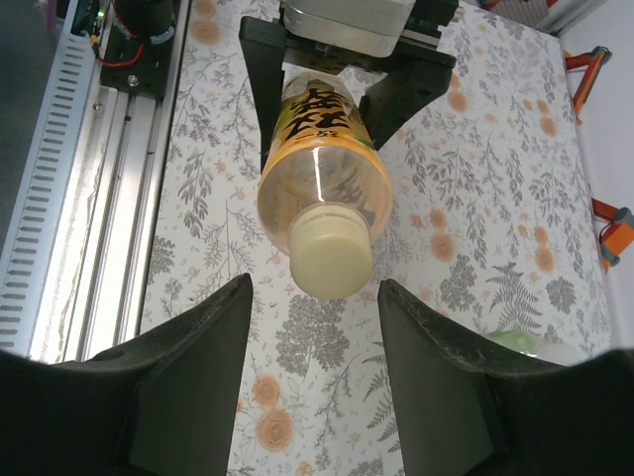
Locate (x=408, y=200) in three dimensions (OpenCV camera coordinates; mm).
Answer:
(128, -51, 556)

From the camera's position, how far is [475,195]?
0.604 m

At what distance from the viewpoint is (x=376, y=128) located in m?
0.235

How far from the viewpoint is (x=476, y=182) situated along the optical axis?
0.611 meters

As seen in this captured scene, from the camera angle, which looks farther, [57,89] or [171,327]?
[57,89]

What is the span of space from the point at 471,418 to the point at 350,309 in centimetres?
42.5

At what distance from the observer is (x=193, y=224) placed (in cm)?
44.3

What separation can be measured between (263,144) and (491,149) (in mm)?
515

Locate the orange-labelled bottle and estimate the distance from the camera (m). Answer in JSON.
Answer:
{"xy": [322, 149], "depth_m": 0.158}

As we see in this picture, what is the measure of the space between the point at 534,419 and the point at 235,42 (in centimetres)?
57.5

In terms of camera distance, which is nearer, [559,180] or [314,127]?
[314,127]

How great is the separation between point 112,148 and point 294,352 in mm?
309

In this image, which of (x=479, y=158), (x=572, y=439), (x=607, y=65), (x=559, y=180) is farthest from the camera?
(x=607, y=65)

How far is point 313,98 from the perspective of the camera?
0.695ft

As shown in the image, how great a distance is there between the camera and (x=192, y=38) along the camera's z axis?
19.95 inches

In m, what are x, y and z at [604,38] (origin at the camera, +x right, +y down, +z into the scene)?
(0.557, -0.386, 0.752)

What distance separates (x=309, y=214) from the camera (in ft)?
0.465

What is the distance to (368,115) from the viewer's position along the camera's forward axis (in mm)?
251
